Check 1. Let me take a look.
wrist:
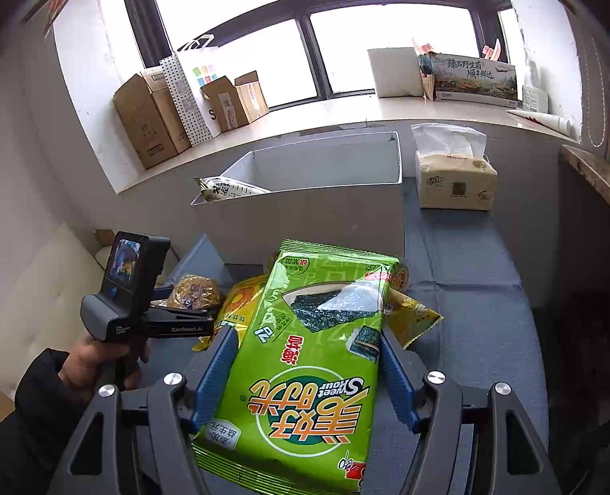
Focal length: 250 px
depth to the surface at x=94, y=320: 16 centimeters
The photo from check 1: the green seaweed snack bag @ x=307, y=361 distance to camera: 10 centimeters
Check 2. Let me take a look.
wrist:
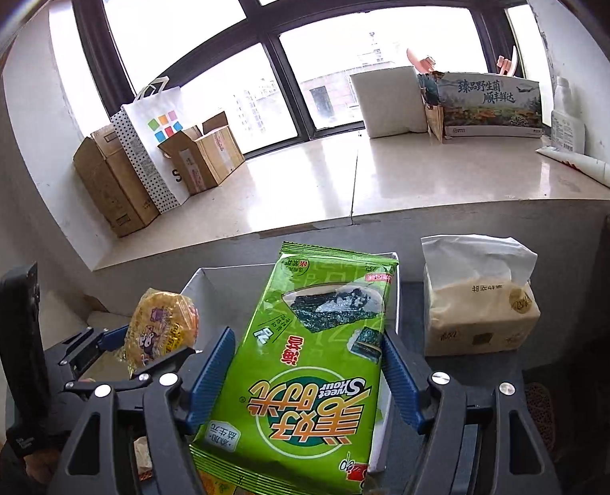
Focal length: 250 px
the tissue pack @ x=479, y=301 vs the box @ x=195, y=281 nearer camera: the tissue pack
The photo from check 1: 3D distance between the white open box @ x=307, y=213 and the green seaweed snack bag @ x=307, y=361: 21 centimeters
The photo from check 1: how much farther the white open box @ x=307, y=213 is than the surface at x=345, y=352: 18 centimeters
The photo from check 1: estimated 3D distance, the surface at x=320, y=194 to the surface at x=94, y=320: 27 centimeters
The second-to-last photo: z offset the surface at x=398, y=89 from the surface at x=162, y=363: 37 centimeters
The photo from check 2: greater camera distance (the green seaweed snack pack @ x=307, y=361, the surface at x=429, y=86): the surface at x=429, y=86
